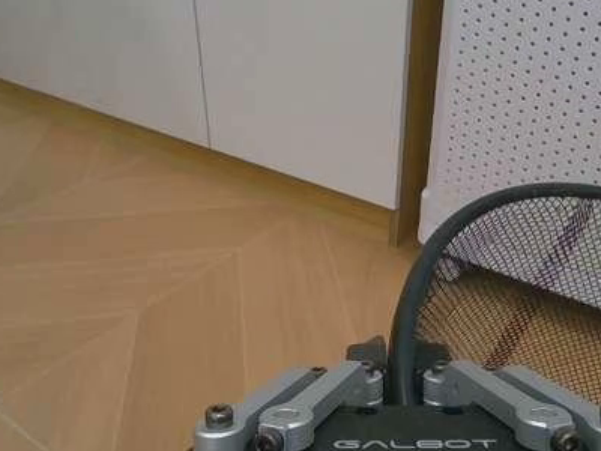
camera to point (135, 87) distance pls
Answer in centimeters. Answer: 118.3 cm
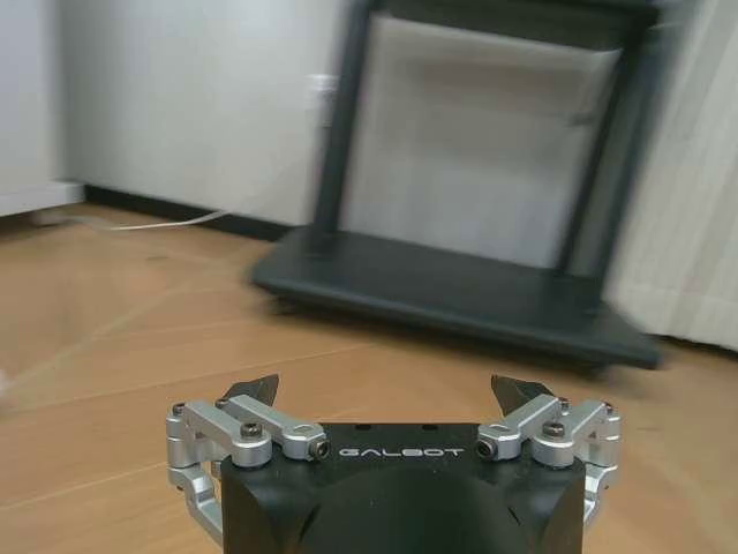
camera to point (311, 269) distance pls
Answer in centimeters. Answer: 77.8 cm
